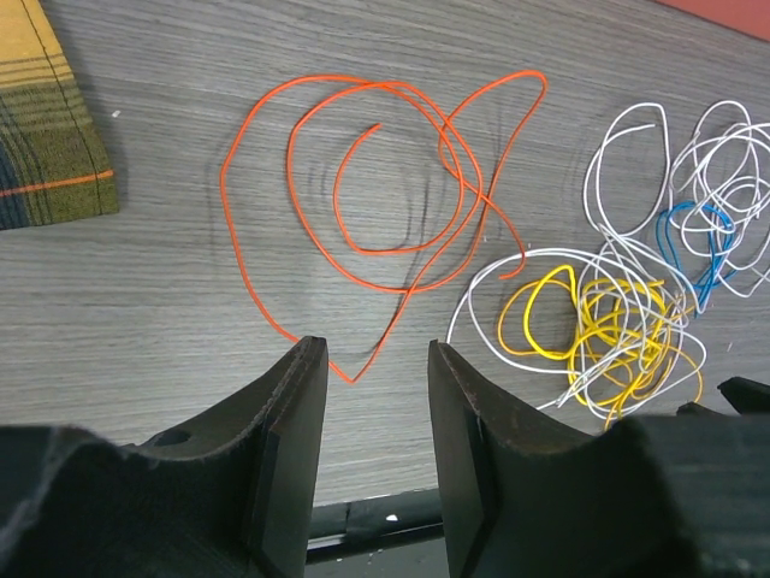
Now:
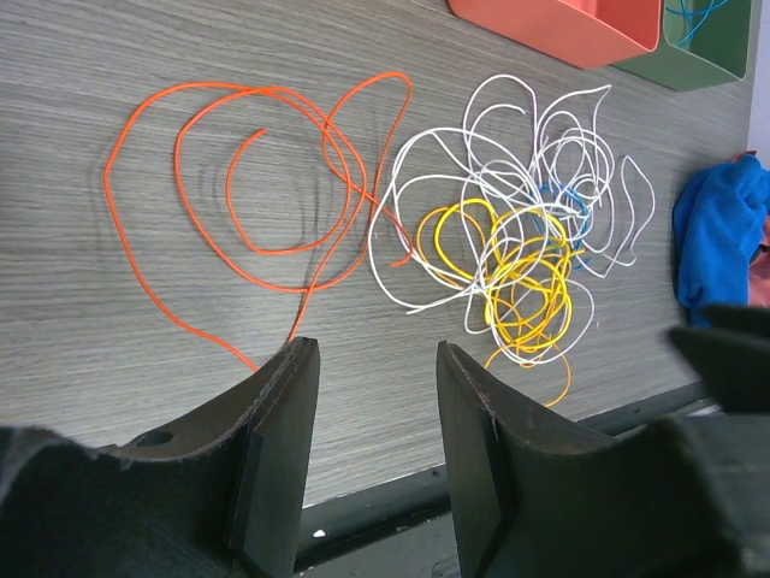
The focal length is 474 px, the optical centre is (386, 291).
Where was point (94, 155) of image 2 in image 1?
[212, 152]
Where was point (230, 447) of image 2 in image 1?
on the gripper
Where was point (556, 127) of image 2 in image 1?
[719, 117]
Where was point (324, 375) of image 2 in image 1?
[413, 375]
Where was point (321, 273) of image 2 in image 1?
[424, 276]
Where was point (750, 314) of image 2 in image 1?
out of view
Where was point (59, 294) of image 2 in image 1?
[175, 283]
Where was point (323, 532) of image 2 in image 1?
[395, 517]
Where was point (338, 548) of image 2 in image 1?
[410, 534]
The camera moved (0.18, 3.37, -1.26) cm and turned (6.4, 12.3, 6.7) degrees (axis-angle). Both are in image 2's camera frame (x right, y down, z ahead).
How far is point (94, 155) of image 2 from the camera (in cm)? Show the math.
Same point in image 1: (212, 152)
Lens distortion: small
With the camera's turn undone = (212, 152) rotated by (-6.4, -12.3, -6.7) degrees = (77, 225)
Parallax in y = 225 - 155 = 70 px
Pixels from centre = 225 - 291 = -66 px
Depth = (focal length · move down - pixels from centre · move ahead) / parallax = (474 · 3.37 - (-66) · (-1.26)) / 70 = (1597.38 - 83.16) / 70 = 1514.22 / 70 = 21.6 cm
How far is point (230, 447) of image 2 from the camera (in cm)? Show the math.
Same point in image 1: it moves with the camera, so can't triangulate
Estimated depth ≈ 6.4 cm
